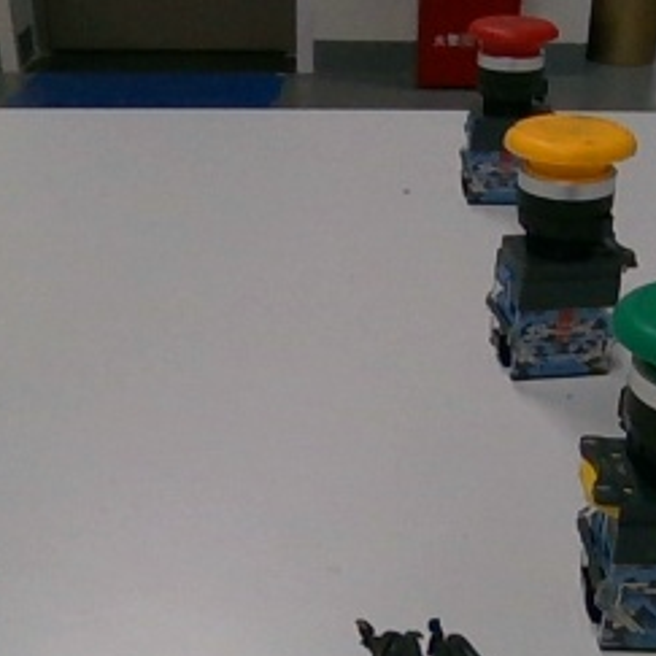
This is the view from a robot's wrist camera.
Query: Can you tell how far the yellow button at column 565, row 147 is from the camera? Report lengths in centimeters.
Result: Estimated at 31.2 cm.
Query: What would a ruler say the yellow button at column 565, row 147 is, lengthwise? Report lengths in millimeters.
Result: Looks like 37 mm.
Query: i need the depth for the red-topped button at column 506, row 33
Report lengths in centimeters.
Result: Its depth is about 45.9 cm.
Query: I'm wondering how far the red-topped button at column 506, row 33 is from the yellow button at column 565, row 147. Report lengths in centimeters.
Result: Around 17.1 cm, point to point.
